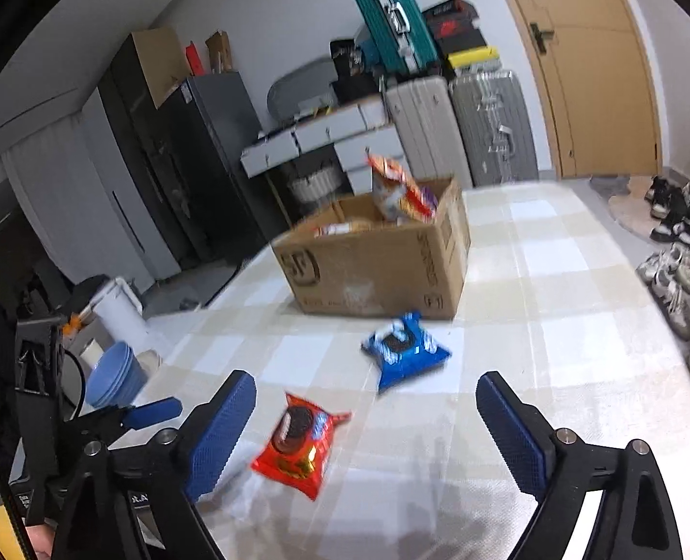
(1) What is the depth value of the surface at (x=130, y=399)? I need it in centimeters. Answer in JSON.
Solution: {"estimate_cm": 44.8}
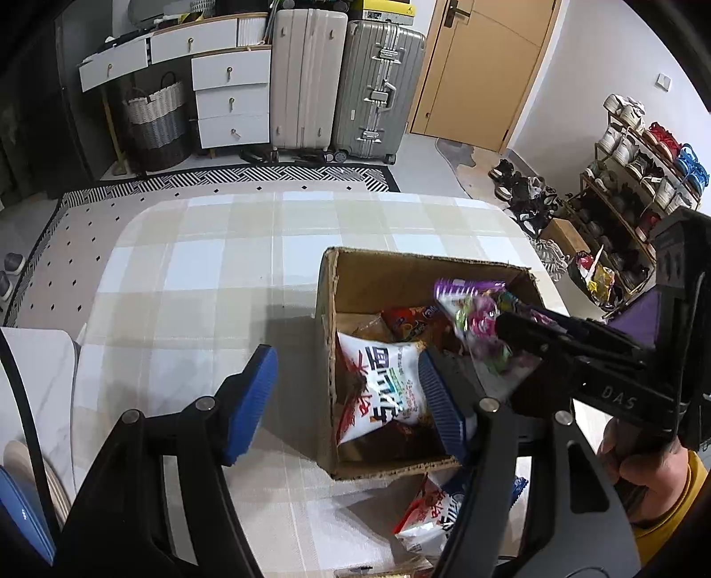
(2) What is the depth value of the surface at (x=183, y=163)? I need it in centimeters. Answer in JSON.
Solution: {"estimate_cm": 136.5}
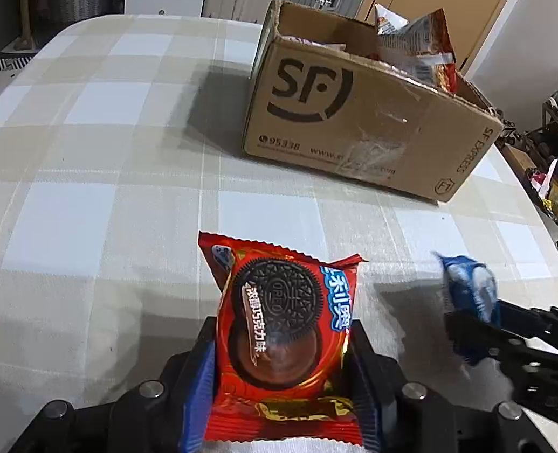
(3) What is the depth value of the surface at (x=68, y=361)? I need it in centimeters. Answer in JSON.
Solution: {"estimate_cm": 15.7}
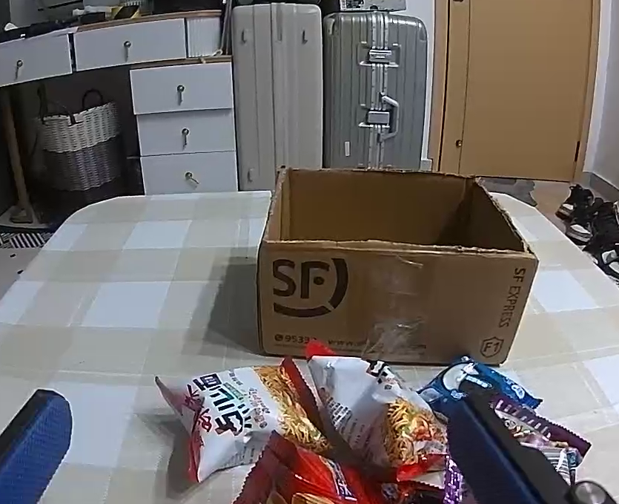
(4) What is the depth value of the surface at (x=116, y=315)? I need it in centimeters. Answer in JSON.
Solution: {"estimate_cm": 45.5}
